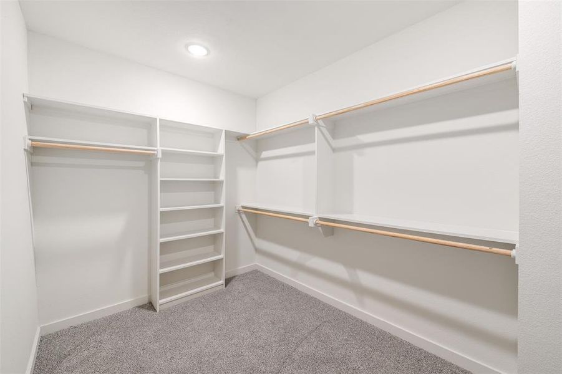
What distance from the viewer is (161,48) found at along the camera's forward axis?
205 cm

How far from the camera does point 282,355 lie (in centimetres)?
164

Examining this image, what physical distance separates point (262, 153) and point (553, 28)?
103 inches

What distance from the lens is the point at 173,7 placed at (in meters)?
1.59

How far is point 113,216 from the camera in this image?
219cm

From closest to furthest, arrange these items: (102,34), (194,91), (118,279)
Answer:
(102,34) < (118,279) < (194,91)

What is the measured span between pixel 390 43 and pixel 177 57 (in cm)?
192

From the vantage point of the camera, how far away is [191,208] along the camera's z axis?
7.78ft

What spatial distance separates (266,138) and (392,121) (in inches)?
65.2

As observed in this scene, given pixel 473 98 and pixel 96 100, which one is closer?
pixel 473 98

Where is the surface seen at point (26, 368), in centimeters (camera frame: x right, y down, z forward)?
(-154, 109, 138)

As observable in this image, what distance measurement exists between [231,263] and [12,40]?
269 centimetres

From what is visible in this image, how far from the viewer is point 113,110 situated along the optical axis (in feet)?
6.46

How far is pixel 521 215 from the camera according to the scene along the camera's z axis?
0.94m

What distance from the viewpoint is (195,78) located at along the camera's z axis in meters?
2.66

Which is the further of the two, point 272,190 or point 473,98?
point 272,190

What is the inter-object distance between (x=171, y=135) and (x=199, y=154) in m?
0.35

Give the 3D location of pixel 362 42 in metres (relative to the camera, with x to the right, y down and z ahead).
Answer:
(0.70, -1.24, 1.97)

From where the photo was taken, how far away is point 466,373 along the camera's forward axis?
1489 millimetres

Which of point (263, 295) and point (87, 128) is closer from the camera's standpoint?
point (87, 128)

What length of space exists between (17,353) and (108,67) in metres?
2.22

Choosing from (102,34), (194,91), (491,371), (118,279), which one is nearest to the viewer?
(491,371)

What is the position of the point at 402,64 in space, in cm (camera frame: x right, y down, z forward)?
(96, -97, 182)
